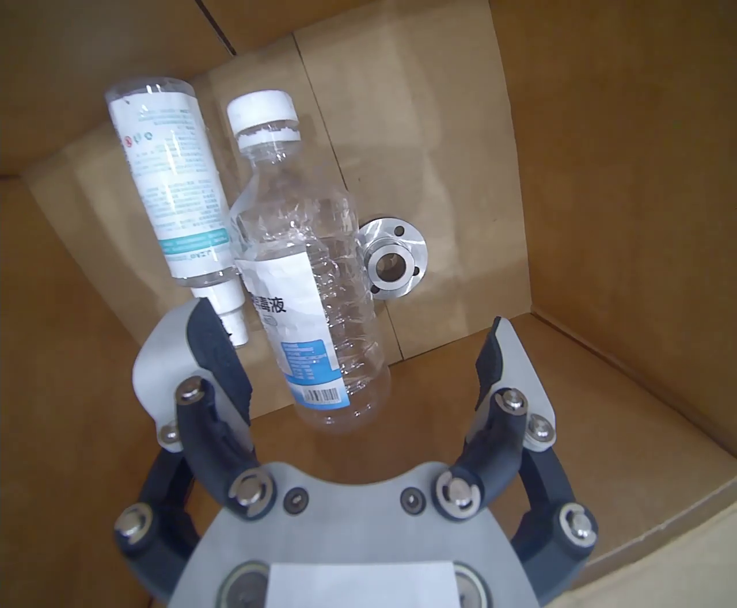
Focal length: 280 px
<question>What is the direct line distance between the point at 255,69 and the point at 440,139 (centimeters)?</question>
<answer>11.0 centimeters</answer>
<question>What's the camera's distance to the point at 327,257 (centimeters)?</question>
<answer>12.9 centimeters</answer>
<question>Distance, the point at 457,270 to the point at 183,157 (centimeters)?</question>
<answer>17.6 centimeters</answer>
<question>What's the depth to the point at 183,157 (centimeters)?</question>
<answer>12.1 centimeters</answer>
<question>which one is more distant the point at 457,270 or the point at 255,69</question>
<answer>The point at 457,270</answer>
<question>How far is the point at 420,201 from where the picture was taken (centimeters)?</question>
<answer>17.7 centimeters</answer>
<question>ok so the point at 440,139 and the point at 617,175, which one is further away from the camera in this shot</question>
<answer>The point at 440,139</answer>
